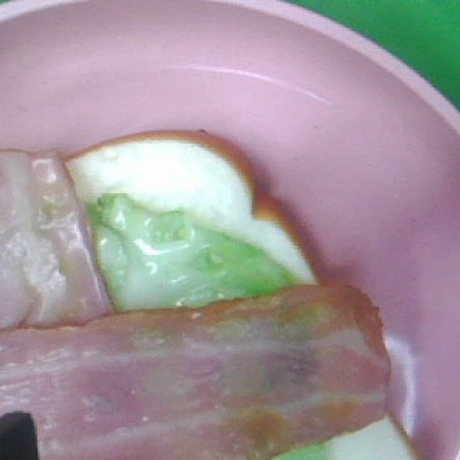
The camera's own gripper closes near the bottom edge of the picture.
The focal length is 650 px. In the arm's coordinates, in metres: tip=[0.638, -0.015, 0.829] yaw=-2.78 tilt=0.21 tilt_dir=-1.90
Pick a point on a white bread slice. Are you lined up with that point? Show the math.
White bread slice: at (184, 170)
Going straight down, the gripper lands at: (244, 367)
Offset right in the image ≈ -0.014 m
Offset up in the image ≈ 0.050 m
Image right, in the arm's axes = (cos(yaw), sin(yaw)) = (cos(-2.78), sin(-2.78)) = (-0.935, -0.354)
Image up, in the arm's axes = (-sin(yaw), cos(yaw)) = (0.354, -0.935)
Move = offset right · image right + offset up · image up = -0.014 · (-0.935, -0.354) + 0.050 · (0.354, -0.935) = (0.031, -0.042) m
Target = tip + move = (0.638, -0.015) + (0.031, -0.042) = (0.669, -0.057) m
Length of the move = √(0.031² + (-0.042)²) = 0.052 m
Lined up (within 0.02 m)? 0.052 ≥ 0.02, so no
